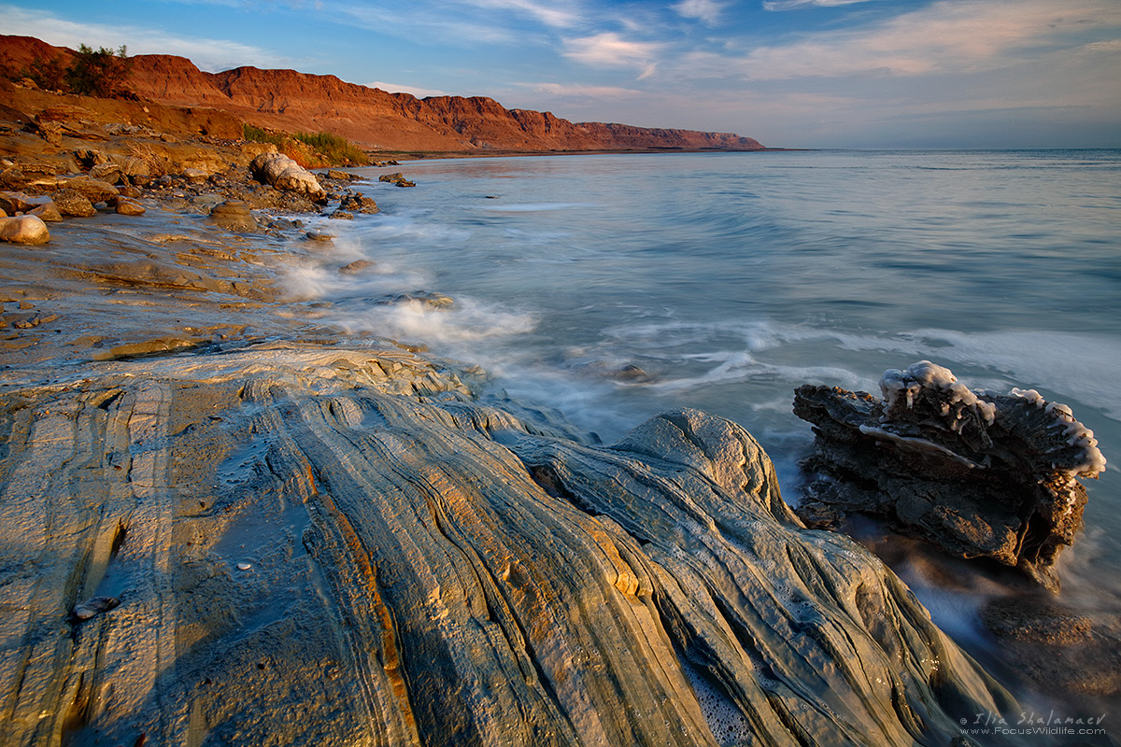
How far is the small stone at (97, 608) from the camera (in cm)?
159.5
